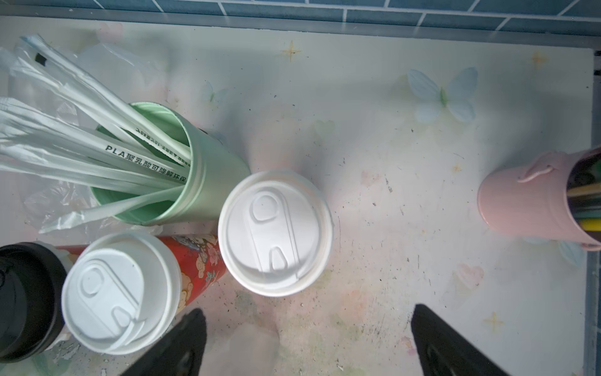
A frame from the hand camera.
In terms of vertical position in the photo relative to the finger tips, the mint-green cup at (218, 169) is further up.
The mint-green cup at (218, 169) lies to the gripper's left.
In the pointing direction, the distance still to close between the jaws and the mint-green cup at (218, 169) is 0.153 meters.
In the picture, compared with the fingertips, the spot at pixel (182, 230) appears higher.
